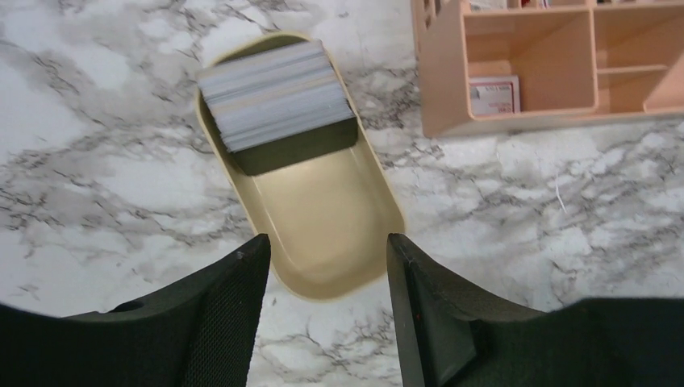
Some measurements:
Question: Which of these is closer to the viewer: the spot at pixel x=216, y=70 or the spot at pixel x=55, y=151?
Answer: spot at pixel x=216, y=70

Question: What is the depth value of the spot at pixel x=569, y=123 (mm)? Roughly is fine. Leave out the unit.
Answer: 288

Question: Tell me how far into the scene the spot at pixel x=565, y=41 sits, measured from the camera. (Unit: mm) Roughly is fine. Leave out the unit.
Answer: 230

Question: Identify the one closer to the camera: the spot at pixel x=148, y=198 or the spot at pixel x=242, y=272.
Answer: spot at pixel x=242, y=272

